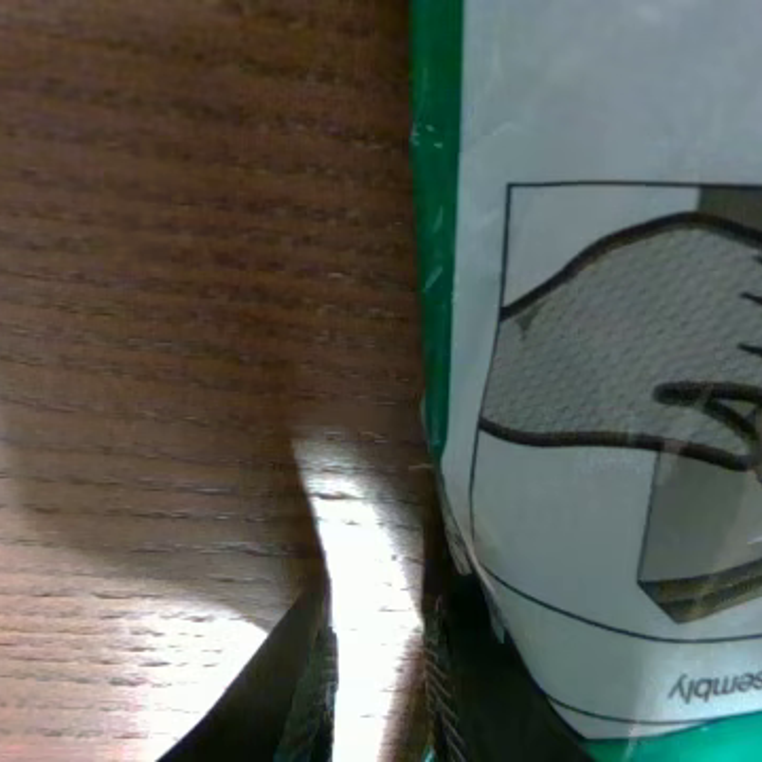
Straight-line range from the fingertips to the packet at pixel x=716, y=422: 54 mm.
